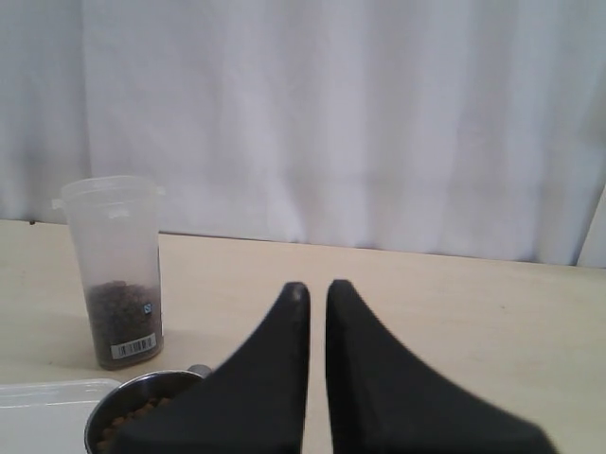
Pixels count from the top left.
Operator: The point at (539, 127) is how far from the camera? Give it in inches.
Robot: It's about 23.5 inches away.
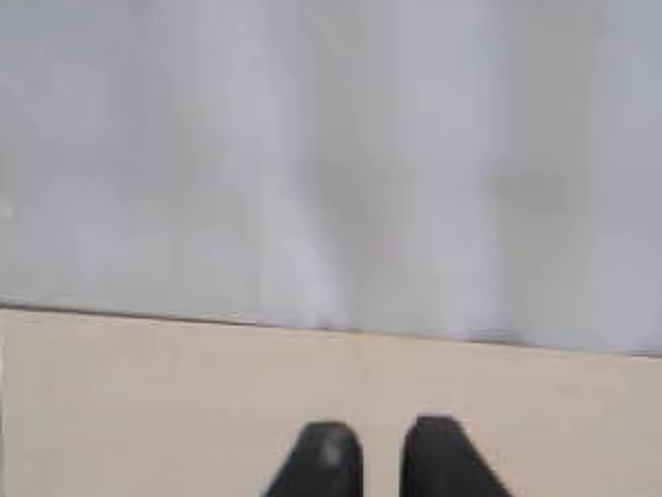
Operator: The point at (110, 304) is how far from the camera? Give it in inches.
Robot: It's about 28.0 inches away.
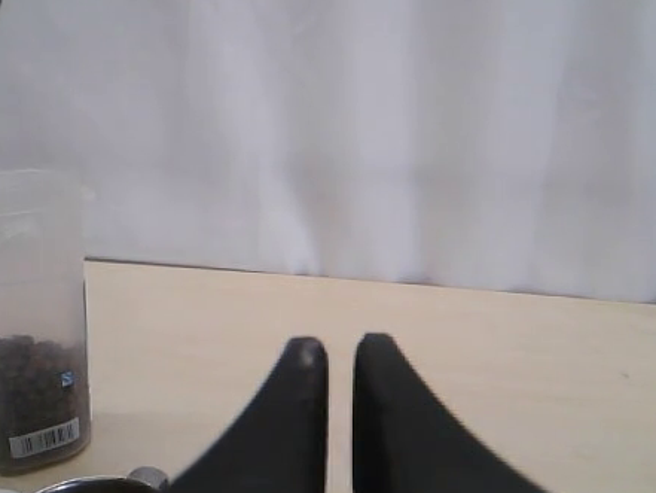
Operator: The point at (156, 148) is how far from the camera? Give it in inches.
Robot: It's about 25.9 inches away.
